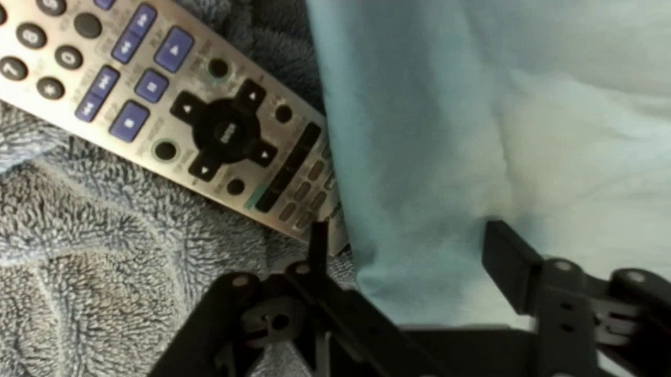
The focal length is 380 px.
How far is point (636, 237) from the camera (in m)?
0.189
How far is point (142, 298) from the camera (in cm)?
14.6
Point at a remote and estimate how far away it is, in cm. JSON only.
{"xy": [173, 125], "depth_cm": 12.4}
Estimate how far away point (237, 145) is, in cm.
13.5
